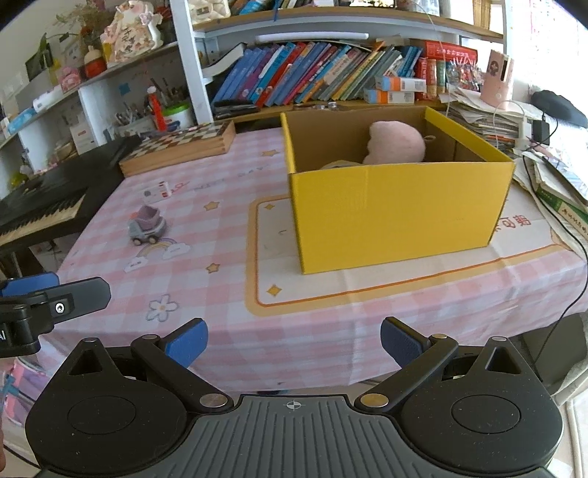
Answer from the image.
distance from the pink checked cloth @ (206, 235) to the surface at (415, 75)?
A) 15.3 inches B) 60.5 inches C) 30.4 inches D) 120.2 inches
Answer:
C)
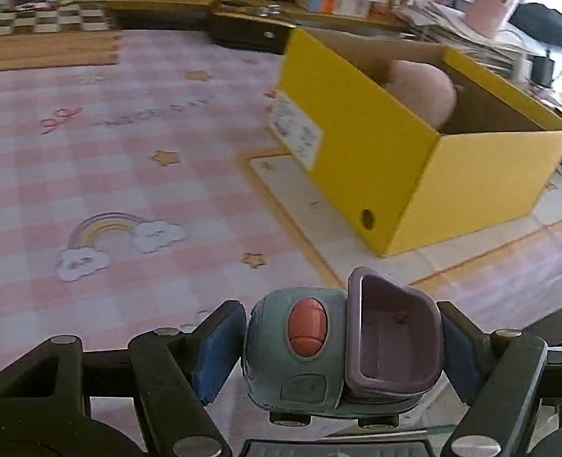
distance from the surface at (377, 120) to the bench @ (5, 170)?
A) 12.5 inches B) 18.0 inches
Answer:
A)
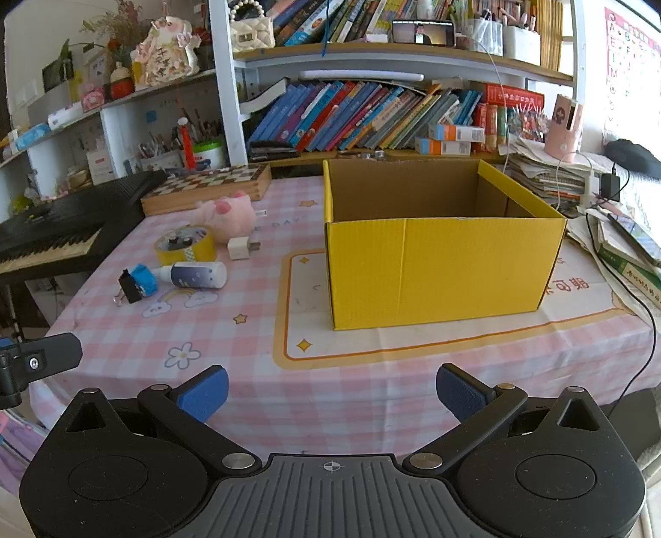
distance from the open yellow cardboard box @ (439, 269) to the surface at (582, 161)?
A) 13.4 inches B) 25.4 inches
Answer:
B)
